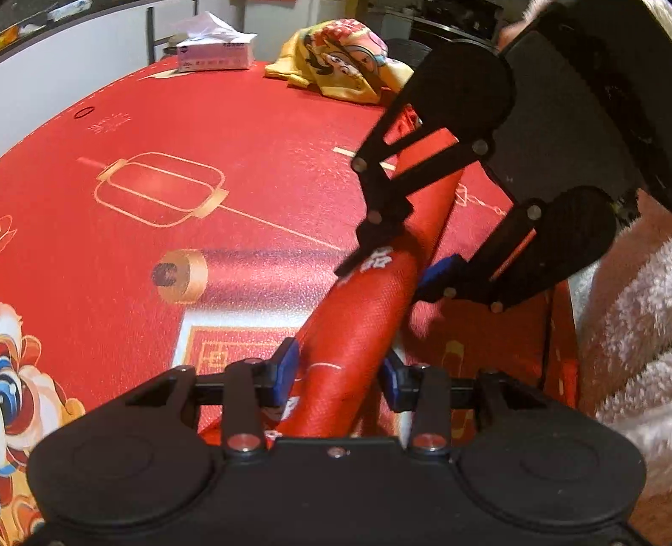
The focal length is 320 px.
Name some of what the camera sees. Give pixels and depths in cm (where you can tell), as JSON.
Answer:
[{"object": "tissue box", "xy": [215, 55], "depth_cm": 43.2}, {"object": "crumpled yellow printed cloth", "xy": [340, 57], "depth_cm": 37.6}, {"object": "red shopping bag", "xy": [357, 337], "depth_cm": 13.9}, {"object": "red printed tablecloth", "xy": [208, 125], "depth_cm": 31.8}, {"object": "fluffy pink sleeve", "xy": [624, 316]}]

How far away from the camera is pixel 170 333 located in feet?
0.543

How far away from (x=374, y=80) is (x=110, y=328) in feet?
1.409

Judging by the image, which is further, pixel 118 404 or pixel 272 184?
pixel 272 184

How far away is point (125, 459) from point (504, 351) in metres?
0.213

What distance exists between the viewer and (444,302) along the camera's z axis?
20.7 centimetres

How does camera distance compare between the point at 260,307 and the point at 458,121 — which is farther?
the point at 260,307

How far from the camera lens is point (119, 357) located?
0.488 feet

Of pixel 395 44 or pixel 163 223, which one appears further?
pixel 395 44

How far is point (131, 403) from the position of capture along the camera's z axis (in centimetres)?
6.6

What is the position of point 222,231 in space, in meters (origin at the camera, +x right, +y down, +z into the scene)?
(-0.082, -0.030, 0.220)

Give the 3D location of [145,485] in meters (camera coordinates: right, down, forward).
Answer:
(-0.033, 0.036, 0.038)

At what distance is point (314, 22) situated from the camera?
127.0 cm

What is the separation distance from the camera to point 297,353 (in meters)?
0.133

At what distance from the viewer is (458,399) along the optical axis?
0.318 feet

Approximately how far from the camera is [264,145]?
300 millimetres

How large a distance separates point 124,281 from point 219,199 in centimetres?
10.1

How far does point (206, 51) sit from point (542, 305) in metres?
0.606
